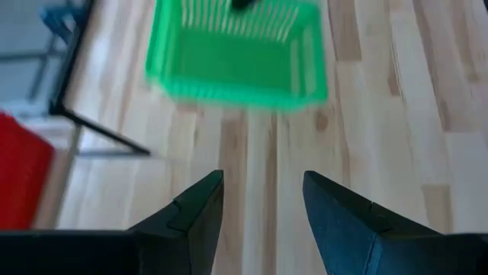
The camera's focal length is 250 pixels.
1. How far ahead of the fingertips is the red basket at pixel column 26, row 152, measured along the gripper's pointing direction? In inches, please.
~4.2 inches
2. what's the side-to-side gap from the fingers to the red basket
In inches, please.
left 8.3 inches
